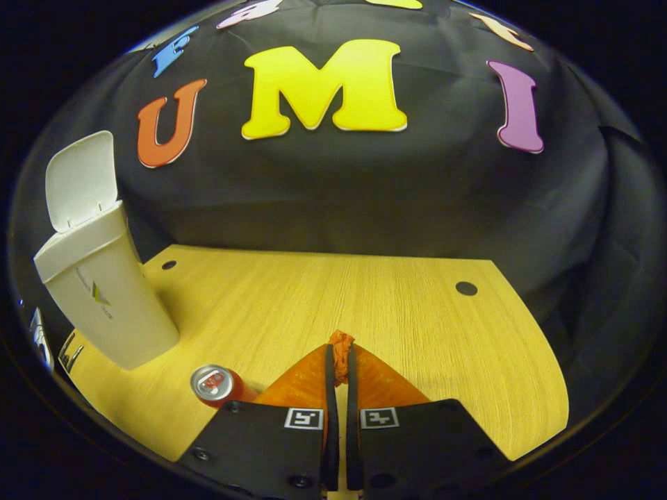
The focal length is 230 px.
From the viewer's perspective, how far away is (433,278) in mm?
521

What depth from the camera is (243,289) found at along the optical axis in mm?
489

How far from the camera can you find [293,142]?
42.6 cm

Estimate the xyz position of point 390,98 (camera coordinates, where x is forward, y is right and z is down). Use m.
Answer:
(0.342, 0.111, -0.354)

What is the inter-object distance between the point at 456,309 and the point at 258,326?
411 millimetres

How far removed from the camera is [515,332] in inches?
12.51

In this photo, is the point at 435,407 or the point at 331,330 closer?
the point at 435,407

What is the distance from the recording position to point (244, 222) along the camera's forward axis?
0.584 m

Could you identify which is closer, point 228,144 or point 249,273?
point 228,144

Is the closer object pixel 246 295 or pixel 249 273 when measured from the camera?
pixel 246 295

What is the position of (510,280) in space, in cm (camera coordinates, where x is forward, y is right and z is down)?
(56.5, 59.1, 11.3)

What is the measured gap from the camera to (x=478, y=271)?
53.6 cm

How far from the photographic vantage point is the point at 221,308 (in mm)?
426

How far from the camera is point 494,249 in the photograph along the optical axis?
53.4 centimetres

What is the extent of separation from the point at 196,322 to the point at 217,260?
0.283 metres

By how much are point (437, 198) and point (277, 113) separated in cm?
42.6

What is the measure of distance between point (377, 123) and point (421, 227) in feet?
1.005
